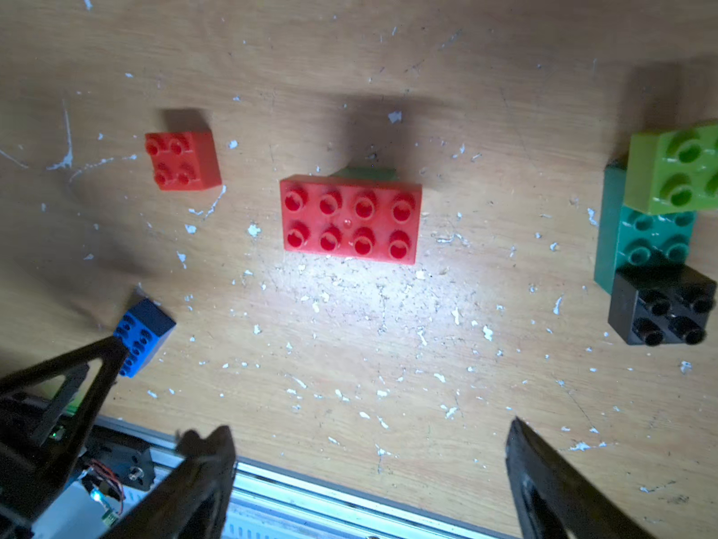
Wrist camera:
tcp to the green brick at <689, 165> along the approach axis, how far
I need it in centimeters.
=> 6.0 centimeters in the pointing direction.
